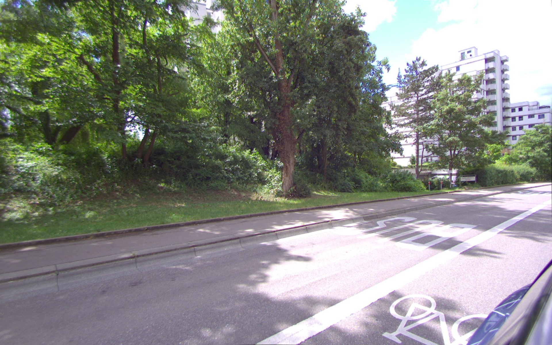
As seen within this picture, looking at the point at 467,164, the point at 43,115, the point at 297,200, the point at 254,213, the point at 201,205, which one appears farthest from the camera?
the point at 467,164

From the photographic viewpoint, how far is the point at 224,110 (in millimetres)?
20416

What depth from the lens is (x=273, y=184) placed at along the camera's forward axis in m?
14.9

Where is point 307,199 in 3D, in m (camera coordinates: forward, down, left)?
(12.22, 1.26, -1.49)

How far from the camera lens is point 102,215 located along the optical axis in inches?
325

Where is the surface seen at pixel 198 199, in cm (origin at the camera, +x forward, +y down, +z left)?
(1170, 117, 304)

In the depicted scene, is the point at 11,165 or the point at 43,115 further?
the point at 43,115

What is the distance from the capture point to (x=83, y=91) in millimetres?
11374

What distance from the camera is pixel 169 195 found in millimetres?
11475

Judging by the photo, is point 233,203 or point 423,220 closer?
point 423,220

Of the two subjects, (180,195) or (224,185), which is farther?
(224,185)

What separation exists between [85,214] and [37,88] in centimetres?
1351

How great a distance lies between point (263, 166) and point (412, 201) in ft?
26.6

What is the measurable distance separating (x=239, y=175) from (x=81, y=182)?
21.7 ft

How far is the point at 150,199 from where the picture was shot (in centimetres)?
1067

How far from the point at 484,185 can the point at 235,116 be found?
22.3 meters

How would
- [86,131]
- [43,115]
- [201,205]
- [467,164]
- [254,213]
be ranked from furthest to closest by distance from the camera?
[467,164], [86,131], [43,115], [201,205], [254,213]

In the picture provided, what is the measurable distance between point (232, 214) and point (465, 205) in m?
10.2

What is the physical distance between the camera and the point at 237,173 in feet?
48.6

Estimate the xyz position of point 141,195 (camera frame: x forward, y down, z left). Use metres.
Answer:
(10.98, 0.98, 5.04)

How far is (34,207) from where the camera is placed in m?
8.88

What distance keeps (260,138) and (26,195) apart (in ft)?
48.3

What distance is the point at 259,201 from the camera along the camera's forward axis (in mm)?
11205
